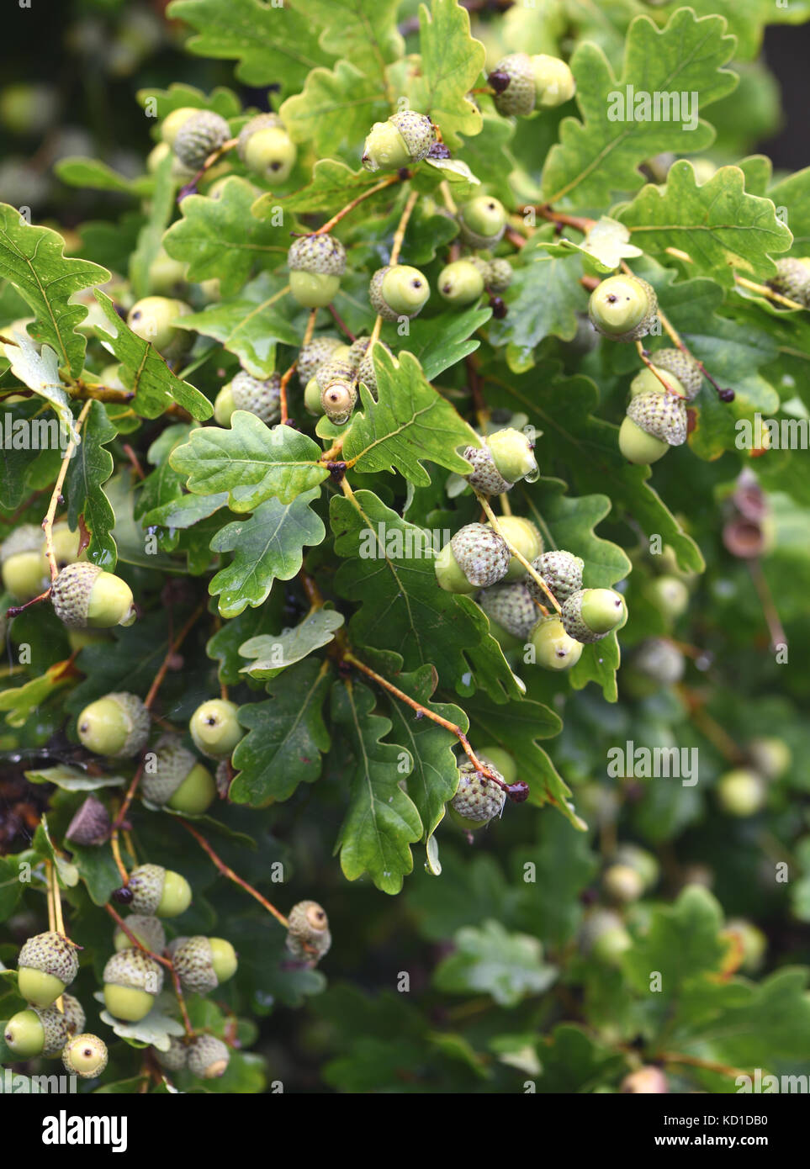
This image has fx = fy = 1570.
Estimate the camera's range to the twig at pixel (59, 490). 397 mm
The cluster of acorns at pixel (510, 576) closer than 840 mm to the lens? yes
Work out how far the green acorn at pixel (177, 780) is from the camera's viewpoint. 433 mm
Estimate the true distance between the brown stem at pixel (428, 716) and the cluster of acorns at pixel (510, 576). 42 mm
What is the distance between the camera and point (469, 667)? 412 mm
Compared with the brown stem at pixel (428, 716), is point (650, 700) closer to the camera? no
